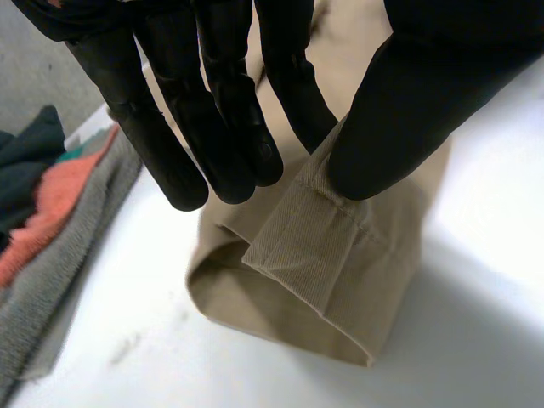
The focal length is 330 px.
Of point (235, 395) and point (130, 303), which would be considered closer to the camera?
point (235, 395)

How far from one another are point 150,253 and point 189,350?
0.308ft

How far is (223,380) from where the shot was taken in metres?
0.18

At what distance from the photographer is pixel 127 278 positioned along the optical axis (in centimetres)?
25.8

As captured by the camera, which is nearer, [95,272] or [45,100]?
[95,272]

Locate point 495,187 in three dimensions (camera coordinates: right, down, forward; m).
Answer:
(0.111, -0.010, 0.165)

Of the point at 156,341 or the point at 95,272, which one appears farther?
the point at 95,272

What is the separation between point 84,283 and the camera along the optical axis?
0.923 feet

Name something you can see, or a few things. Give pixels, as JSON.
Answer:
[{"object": "leg hem", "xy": [323, 255]}]

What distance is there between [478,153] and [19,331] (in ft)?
1.08

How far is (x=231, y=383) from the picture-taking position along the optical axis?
0.579 feet

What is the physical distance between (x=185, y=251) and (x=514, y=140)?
0.22 meters

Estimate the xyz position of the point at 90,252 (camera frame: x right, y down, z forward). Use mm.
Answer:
(-166, 41, 303)

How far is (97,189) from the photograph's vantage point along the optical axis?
309 millimetres

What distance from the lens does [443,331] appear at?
143mm

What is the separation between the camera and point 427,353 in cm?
14.1

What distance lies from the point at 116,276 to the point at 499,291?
0.26m

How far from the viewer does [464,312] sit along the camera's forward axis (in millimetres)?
143
